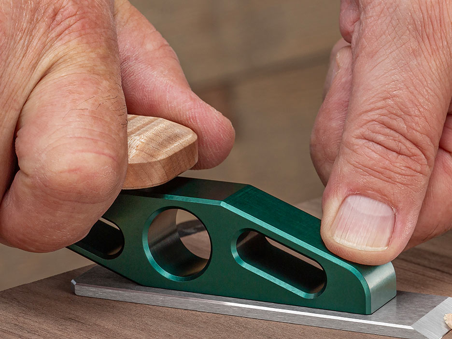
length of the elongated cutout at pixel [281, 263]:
2.8 centimetres.
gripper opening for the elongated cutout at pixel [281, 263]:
1.0 centimetres.
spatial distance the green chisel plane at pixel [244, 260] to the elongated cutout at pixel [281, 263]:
1.4 centimetres.
